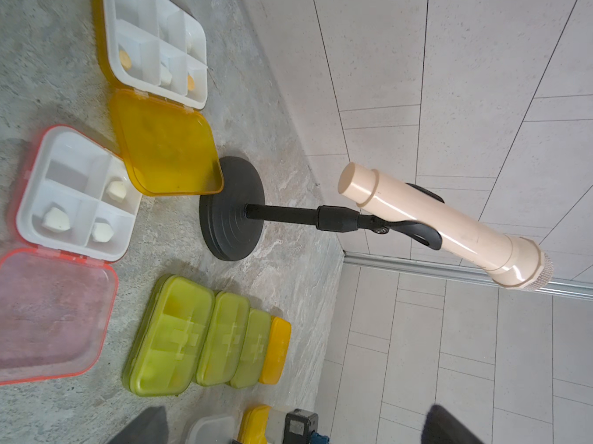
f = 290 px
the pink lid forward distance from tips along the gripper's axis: 8.1 centimetres
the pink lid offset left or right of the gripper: left by 15.3 centimetres
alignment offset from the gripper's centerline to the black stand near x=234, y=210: left by 6.5 centimetres, down by 2.2 centimetres
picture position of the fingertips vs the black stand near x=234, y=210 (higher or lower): lower
